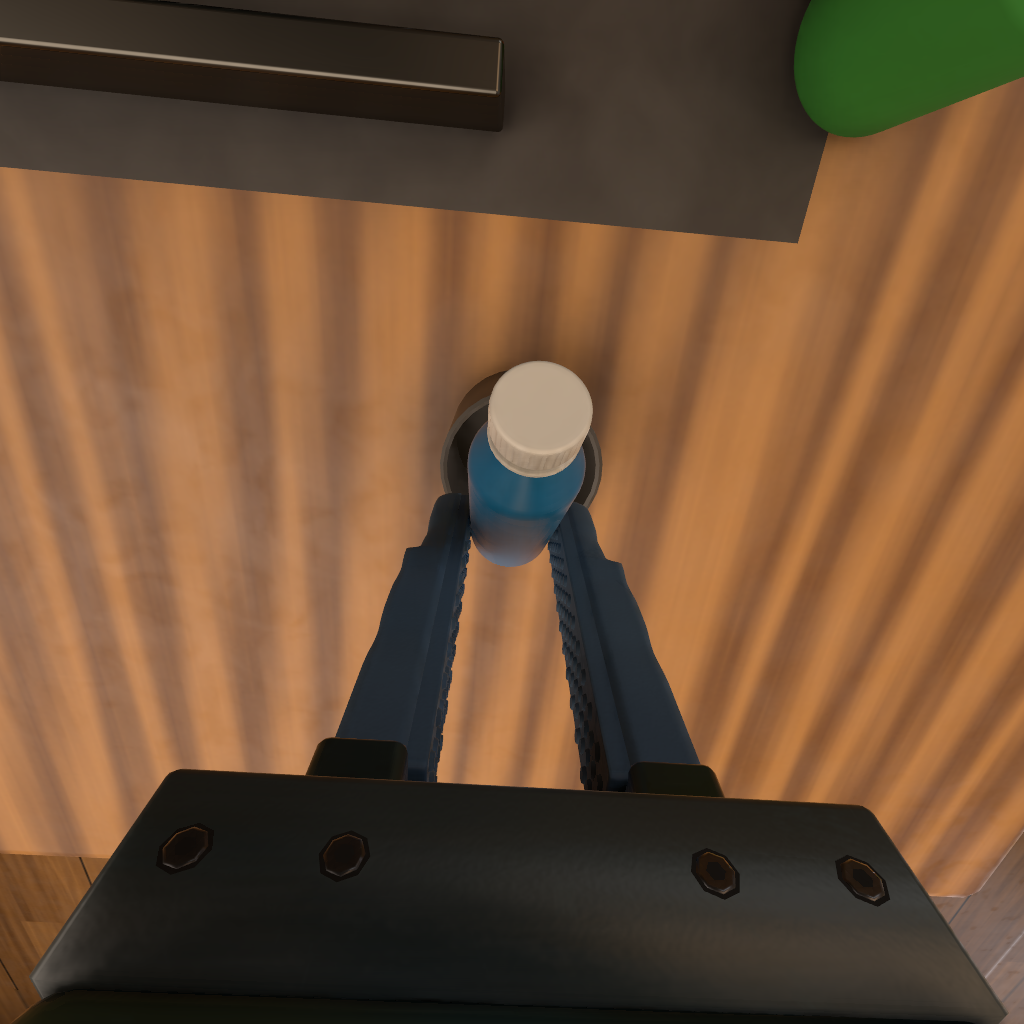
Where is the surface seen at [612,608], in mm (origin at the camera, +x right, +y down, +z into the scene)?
(21, 21, 111)

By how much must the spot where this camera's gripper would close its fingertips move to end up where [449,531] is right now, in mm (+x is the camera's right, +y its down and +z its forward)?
(-16, 2, -30)

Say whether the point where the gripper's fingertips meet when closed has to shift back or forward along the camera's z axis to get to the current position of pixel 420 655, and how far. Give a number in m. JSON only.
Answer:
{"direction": "back", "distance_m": 0.076}

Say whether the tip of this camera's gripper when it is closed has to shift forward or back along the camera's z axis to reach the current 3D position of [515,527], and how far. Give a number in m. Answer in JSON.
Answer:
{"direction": "back", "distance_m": 0.051}

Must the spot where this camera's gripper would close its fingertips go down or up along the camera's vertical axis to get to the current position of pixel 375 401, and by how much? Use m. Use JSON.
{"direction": "up", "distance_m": 0.060}

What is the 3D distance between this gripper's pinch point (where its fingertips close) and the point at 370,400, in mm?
137

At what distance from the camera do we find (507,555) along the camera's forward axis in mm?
150

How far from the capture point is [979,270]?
0.244 meters

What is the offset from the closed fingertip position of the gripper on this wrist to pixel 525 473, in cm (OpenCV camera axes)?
(0.3, -1.0, -7.3)

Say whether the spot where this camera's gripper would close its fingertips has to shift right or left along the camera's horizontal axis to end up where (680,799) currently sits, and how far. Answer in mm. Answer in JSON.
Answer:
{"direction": "right", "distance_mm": 20}

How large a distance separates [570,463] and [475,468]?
22mm

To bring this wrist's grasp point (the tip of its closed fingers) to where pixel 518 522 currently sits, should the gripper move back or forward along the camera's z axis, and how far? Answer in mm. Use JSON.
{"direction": "back", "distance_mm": 56}

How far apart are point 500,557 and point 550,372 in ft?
0.251

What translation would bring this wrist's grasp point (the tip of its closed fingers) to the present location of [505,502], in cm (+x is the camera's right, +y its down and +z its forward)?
(-0.1, -0.5, -6.1)

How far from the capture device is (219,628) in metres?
0.326

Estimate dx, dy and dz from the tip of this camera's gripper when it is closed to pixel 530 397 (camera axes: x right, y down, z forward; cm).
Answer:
(0.3, -2.2, -8.0)

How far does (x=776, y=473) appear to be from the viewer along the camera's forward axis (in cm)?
28.5

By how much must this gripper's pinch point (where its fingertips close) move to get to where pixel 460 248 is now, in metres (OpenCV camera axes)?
(-0.023, -0.124, 0.070)

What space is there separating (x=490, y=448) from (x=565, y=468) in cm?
1.6

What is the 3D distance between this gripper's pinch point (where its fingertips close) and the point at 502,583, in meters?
0.151
